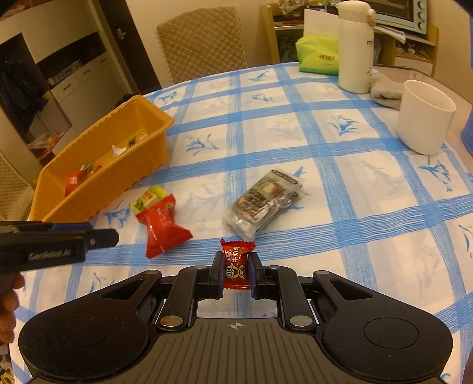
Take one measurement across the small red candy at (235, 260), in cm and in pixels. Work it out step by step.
Physical span ≈ 3.3 cm
Opposite edges: (233, 289), (238, 240)
Span in the image = √((238 - 233)² + (289 - 240)²) = 49 px
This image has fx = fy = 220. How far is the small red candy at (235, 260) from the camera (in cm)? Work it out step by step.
Depth = focal length · physical span / span in the image = 220 · 3.3 / 49 = 14.8 cm
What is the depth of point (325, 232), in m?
0.199
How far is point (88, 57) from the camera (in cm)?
186.7
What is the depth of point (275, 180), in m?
0.226
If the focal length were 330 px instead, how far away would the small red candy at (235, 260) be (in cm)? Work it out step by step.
Depth = focal length · physical span / span in the image = 330 · 3.3 / 49 = 22.2 cm
